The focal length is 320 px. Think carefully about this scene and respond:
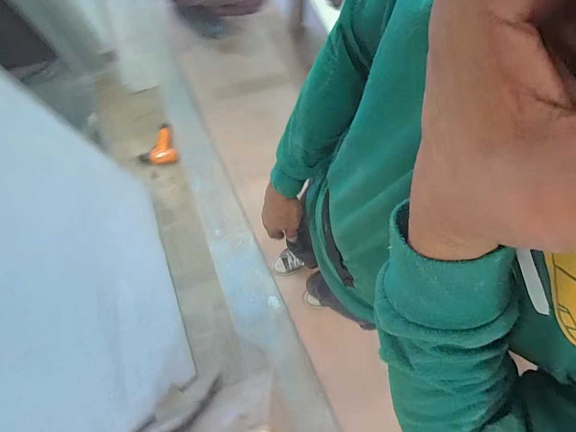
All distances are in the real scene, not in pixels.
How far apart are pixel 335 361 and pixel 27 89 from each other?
4.573ft

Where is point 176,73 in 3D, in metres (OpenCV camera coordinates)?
(-0.609, -0.780, 1.743)

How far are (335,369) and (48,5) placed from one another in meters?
2.087

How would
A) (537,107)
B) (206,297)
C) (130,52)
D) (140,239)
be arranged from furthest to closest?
(130,52) > (206,297) > (140,239) > (537,107)

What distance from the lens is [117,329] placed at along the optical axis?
94.1 cm

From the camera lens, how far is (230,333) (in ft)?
4.724

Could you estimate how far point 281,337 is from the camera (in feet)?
4.565

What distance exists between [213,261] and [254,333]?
38.0 centimetres

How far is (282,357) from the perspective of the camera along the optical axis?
4.447ft

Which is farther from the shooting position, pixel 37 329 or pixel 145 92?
pixel 145 92

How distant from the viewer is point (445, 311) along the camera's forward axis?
0.168 metres

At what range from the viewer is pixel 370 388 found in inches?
51.86

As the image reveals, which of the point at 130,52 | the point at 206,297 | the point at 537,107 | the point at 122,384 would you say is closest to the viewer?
the point at 537,107

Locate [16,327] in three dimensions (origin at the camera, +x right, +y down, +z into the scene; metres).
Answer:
(-0.664, 0.274, 0.779)

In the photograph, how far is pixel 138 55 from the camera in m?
1.680

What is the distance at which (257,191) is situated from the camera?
1.561 meters

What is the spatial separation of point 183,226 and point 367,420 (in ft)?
3.863

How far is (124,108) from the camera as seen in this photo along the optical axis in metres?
1.706

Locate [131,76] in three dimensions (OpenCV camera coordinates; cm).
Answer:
(-84.0, -74.6, 170.1)

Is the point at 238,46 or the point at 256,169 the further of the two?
the point at 238,46

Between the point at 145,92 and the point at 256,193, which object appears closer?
the point at 256,193

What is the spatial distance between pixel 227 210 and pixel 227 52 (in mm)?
905

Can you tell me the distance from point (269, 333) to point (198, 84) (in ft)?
4.498
